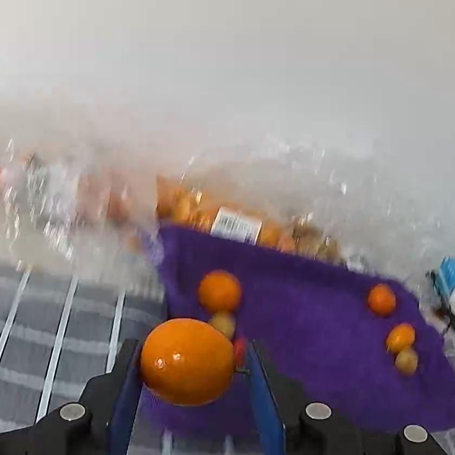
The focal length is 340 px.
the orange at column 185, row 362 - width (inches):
1.2
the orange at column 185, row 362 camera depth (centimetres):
10.1
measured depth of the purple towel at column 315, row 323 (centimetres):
33.2
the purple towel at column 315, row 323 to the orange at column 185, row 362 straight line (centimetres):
26.7
